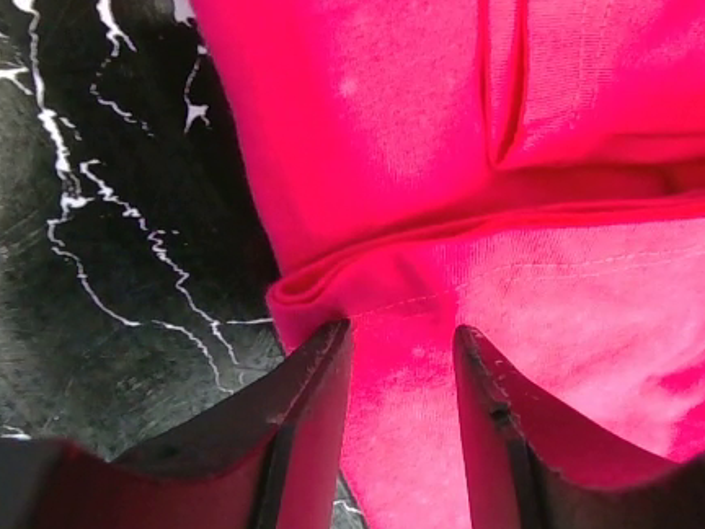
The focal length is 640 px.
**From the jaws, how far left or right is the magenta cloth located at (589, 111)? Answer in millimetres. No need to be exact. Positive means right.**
42

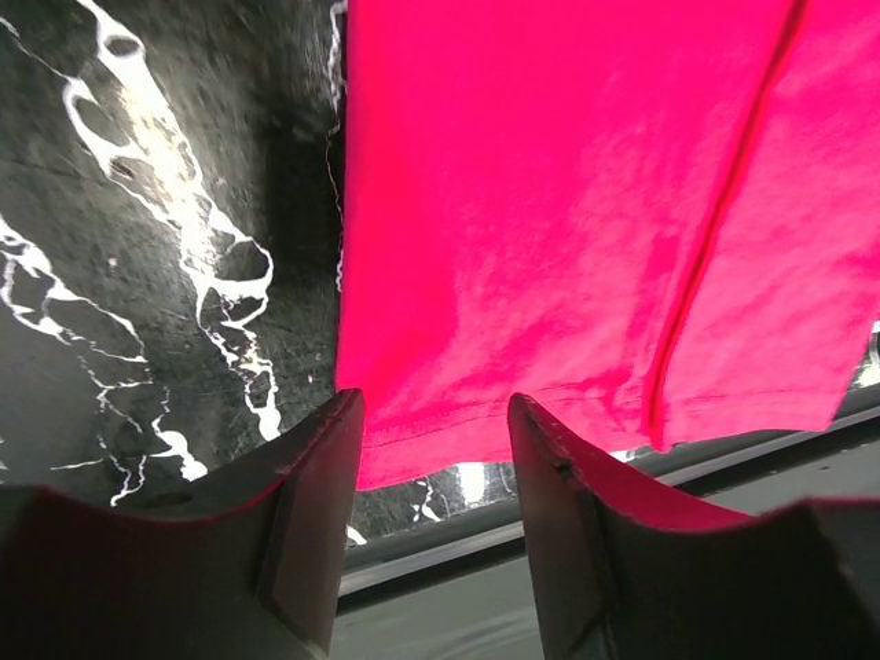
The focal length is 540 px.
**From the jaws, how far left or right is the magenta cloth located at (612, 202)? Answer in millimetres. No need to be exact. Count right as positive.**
58

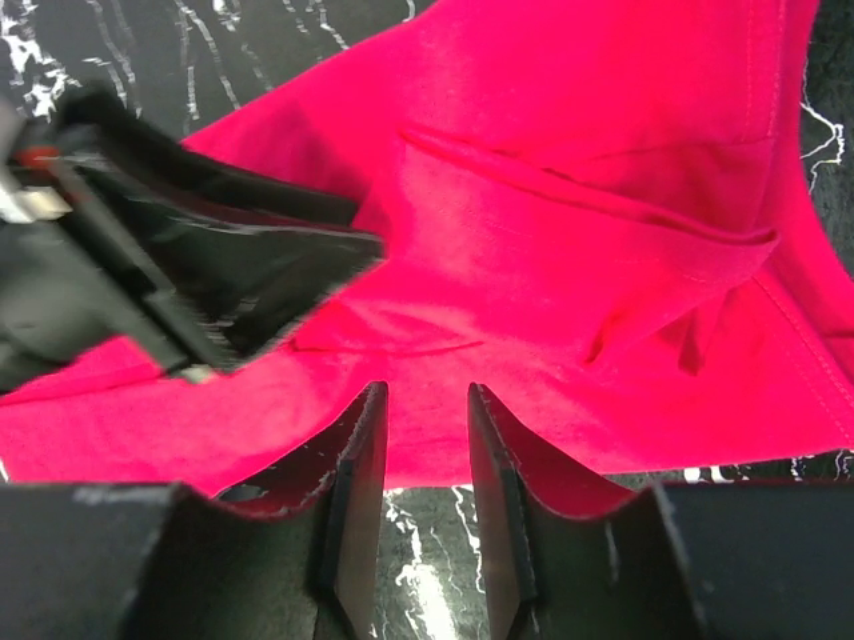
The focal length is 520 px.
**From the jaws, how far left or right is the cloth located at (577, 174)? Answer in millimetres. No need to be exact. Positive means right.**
60

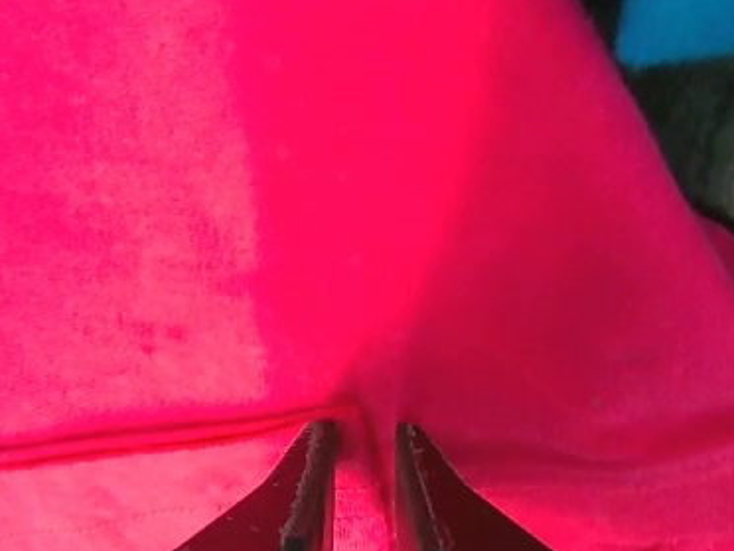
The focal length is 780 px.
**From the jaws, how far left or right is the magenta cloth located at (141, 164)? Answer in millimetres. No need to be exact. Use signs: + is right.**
-38

